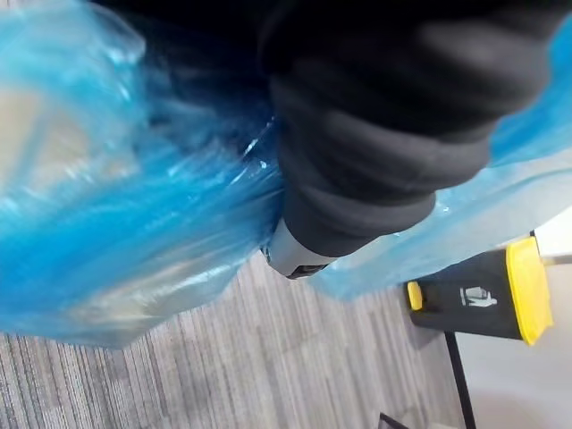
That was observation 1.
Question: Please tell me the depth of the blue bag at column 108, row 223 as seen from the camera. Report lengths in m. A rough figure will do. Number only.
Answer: 0.09

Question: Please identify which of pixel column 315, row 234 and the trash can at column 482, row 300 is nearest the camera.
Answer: pixel column 315, row 234

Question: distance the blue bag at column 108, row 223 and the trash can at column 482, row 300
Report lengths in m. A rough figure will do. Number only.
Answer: 1.23

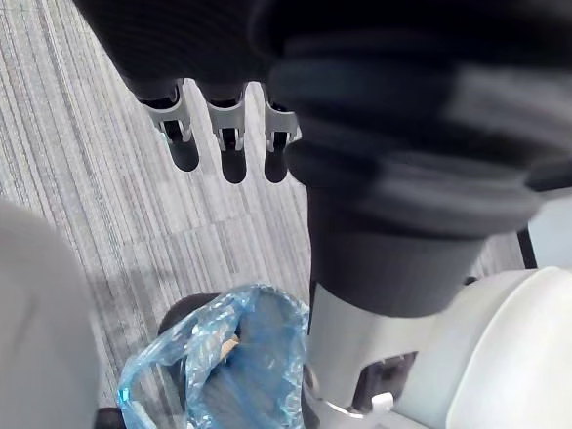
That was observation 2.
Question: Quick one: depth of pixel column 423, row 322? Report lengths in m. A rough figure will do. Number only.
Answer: 0.07

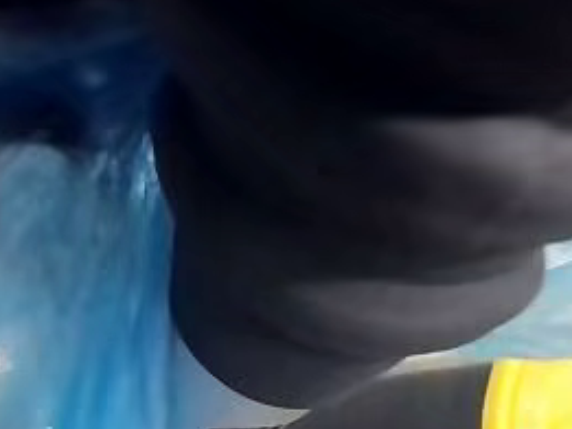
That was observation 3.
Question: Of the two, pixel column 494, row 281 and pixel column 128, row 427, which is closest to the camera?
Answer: pixel column 494, row 281

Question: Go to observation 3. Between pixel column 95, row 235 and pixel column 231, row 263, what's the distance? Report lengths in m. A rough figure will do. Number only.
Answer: 0.03

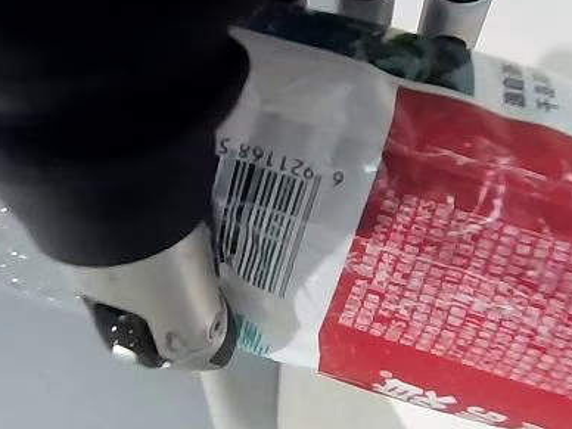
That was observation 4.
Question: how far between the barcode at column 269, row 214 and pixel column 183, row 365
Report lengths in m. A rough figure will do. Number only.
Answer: 0.03

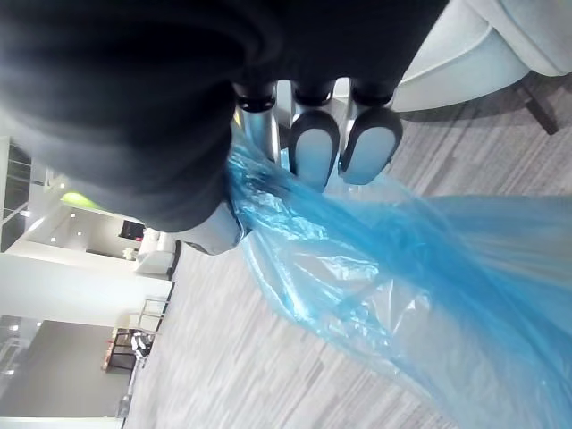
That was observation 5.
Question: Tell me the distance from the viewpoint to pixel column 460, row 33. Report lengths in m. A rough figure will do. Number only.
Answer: 0.41

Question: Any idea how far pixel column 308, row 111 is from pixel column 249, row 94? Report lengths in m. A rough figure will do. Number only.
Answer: 0.02

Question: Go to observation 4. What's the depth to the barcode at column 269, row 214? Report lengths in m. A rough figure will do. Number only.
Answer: 0.08

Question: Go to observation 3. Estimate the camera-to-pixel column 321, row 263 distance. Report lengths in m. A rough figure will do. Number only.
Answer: 0.07

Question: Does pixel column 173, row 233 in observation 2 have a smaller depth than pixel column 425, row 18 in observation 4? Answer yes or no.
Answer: no

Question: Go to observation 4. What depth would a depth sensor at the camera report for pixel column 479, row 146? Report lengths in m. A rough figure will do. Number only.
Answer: 0.08

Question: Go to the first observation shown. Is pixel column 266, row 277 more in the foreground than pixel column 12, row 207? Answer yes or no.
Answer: no

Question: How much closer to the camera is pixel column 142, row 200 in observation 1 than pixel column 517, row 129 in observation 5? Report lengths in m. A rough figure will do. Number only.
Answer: 0.50

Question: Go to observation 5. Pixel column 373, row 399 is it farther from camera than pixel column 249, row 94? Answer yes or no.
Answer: yes

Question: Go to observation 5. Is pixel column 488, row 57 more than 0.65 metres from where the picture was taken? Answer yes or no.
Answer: no

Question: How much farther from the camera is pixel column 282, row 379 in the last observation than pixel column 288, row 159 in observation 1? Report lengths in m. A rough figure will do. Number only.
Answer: 1.08

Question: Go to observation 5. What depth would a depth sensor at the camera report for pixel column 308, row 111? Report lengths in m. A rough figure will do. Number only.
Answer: 0.08

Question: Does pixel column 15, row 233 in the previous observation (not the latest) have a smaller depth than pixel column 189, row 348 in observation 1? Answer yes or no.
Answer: yes

